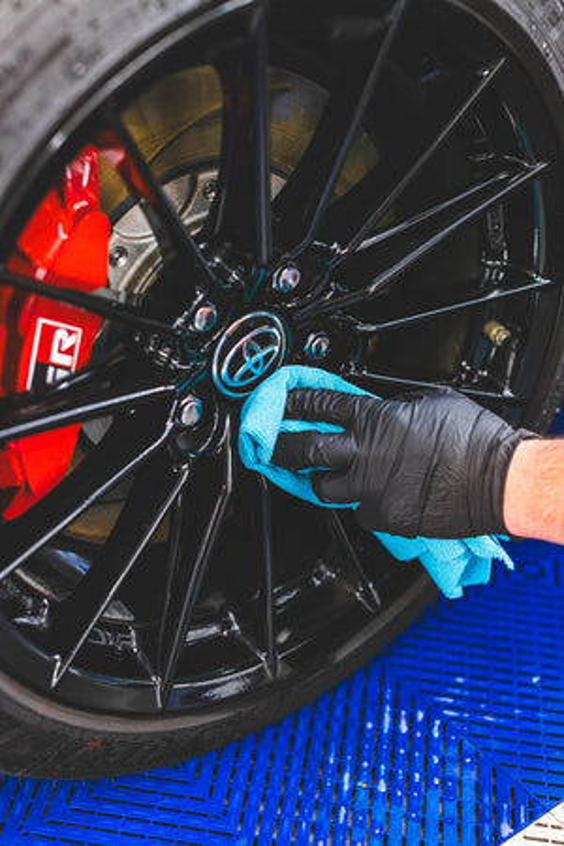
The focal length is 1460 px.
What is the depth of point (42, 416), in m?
0.89
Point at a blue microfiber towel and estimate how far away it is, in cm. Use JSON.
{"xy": [297, 484], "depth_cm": 103.6}
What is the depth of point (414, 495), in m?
0.99
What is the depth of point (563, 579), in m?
1.32
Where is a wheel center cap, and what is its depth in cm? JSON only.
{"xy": [249, 354], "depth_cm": 98.0}
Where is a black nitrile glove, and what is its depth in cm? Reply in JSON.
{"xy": [405, 459], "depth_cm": 99.5}
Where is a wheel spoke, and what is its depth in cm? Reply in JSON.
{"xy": [192, 563], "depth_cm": 99.7}
